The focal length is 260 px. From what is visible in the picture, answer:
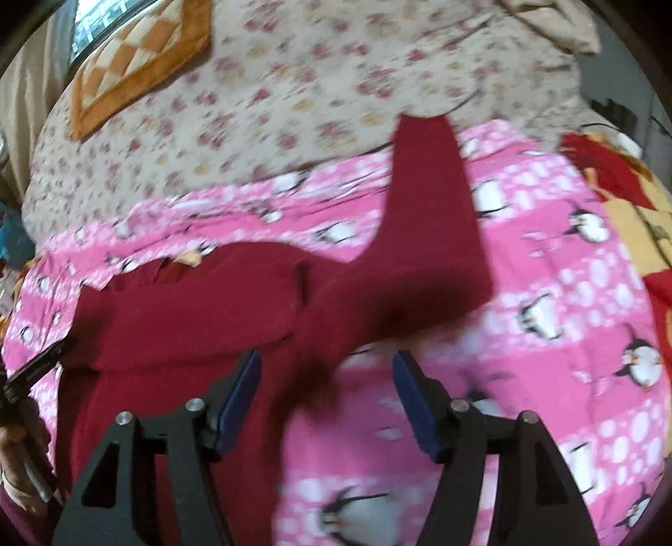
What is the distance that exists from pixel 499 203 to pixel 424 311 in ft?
0.53

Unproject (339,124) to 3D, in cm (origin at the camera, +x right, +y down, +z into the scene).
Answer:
(2.1, -22.4, 30.2)

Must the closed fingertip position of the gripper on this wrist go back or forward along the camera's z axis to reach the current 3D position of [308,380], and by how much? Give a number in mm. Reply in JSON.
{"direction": "forward", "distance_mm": 40}

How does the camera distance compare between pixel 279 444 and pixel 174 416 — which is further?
pixel 279 444

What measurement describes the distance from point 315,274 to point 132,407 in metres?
0.23

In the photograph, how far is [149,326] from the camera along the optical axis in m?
0.24

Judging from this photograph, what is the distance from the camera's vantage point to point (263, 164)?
0.32 m

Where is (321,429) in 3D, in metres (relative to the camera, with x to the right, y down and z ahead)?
(-0.002, 0.093, 0.150)

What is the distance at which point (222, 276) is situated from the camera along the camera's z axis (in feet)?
0.88

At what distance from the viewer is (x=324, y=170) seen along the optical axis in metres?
0.31

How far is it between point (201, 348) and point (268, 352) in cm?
7.0

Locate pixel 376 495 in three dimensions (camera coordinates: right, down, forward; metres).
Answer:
(0.031, 0.124, 0.114)

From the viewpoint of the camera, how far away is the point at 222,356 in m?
0.20

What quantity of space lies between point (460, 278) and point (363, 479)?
155 mm

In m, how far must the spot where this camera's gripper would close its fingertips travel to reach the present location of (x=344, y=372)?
0.05

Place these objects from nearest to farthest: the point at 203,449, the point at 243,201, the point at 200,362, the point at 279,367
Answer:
the point at 203,449 < the point at 279,367 < the point at 200,362 < the point at 243,201

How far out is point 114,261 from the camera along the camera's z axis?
39.8 cm

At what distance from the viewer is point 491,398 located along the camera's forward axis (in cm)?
13.3

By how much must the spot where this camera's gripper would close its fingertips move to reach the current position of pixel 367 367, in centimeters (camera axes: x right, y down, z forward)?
(2.8, 1.9, 4.0)

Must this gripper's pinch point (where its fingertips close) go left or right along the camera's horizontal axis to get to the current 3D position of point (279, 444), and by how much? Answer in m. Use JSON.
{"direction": "left", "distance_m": 0.031}

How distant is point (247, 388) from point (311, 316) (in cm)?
10.0

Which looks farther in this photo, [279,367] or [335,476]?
[279,367]

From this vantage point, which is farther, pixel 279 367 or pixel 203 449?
pixel 279 367

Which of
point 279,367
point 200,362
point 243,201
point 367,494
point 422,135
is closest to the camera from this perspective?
point 367,494

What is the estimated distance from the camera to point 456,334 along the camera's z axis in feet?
0.57

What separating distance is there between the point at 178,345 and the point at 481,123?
0.47m

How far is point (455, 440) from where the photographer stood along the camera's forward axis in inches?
2.29
